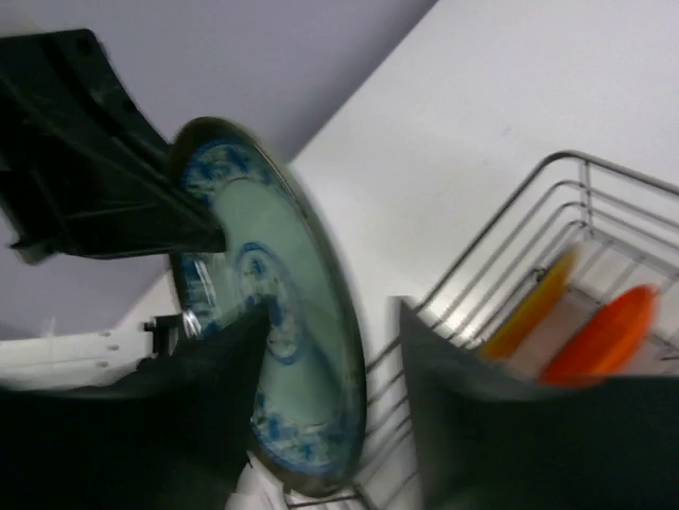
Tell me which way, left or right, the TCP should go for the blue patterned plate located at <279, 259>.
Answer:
left
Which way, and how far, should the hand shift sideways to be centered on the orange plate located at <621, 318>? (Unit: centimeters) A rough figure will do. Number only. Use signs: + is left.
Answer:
-20
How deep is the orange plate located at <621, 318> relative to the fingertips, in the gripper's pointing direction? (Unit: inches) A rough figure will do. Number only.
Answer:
3
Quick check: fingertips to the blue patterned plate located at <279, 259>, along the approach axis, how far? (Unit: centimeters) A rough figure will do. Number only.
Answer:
2
